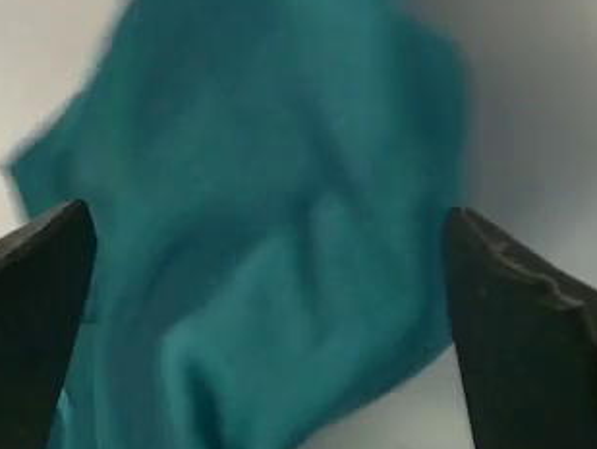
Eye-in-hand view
* **point column 147, row 388 distance from lens:** 35.9 cm.
* **d_depth(point column 58, row 55, point column 557, row 93):** 14.7 cm.
* **estimated depth of point column 559, row 213:** 25.9 cm.
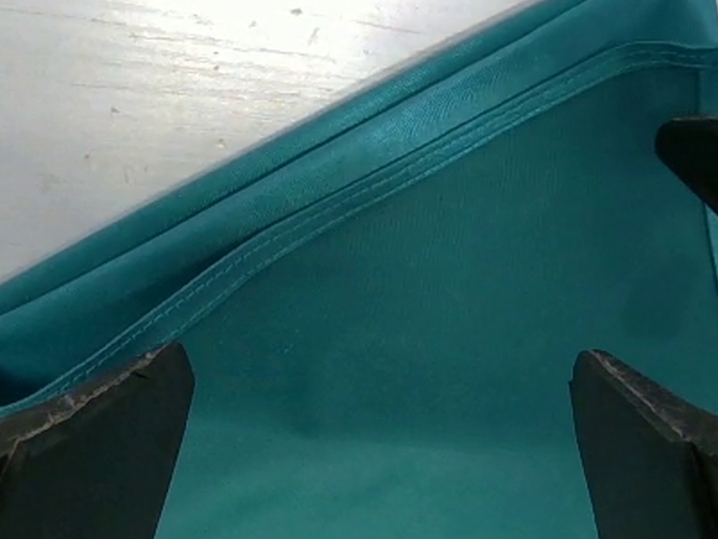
* **point column 260, row 473 distance from lens:** 21.0 cm.
* **d_depth(point column 613, row 360, point column 690, row 443):** 4.0 cm.
* **estimated depth of point column 428, row 502:** 23.8 cm.
